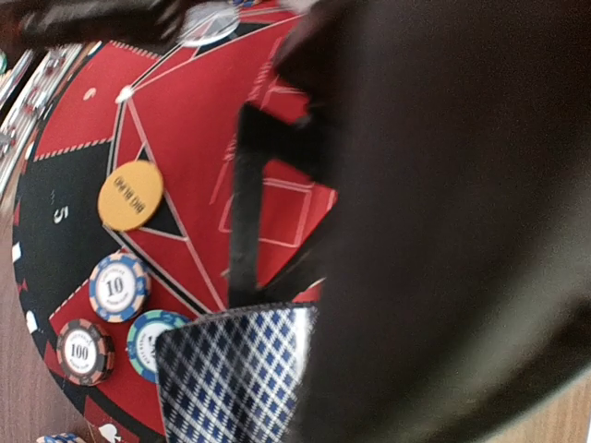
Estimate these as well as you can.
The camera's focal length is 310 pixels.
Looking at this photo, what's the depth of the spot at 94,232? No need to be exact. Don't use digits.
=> Seventeen centimetres
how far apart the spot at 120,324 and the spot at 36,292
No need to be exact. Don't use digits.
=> Eight centimetres
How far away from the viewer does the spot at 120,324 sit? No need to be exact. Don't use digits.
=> Sixteen centimetres
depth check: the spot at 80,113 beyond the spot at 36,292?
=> Yes
